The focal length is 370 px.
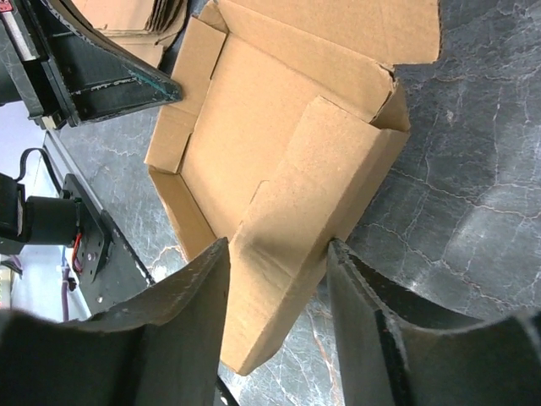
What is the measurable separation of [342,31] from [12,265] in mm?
842

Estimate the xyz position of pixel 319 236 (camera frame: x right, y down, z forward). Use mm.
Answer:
(19, 13, 137)

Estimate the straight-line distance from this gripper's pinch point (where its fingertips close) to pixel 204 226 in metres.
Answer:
0.14

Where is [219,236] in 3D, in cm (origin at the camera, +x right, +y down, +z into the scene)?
(-3.7, 2.4, 26.9)

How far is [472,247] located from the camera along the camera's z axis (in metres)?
0.16

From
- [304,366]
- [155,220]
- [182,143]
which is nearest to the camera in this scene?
[304,366]

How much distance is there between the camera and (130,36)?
1.406 ft

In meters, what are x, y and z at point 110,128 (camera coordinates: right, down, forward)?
(-0.206, -0.095, 0.476)

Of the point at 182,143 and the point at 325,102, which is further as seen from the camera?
the point at 182,143

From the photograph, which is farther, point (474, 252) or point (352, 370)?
point (474, 252)

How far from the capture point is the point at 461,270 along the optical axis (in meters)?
0.16

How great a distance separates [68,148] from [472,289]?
0.62 meters

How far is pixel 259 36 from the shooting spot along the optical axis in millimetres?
241

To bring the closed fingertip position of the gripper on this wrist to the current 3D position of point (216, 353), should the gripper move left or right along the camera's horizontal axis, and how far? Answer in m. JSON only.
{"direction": "left", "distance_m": 0.020}

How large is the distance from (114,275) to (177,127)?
0.21 m

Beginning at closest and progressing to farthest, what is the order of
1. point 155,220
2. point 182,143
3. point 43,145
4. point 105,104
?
point 105,104 → point 182,143 → point 155,220 → point 43,145

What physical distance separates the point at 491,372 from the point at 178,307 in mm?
61

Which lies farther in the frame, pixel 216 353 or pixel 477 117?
pixel 477 117

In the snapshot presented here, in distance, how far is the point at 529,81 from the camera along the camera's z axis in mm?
147

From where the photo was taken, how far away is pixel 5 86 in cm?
25.9

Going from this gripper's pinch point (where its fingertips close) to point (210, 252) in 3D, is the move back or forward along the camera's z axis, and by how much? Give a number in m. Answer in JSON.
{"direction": "back", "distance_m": 0.024}

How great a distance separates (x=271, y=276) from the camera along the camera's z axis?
14.9cm

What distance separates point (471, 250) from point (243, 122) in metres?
0.17

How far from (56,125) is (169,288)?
22.1cm

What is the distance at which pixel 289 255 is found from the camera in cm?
14.4

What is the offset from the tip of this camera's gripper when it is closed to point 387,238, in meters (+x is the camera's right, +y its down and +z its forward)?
(0.057, 0.001, 0.037)

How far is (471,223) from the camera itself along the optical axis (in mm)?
158
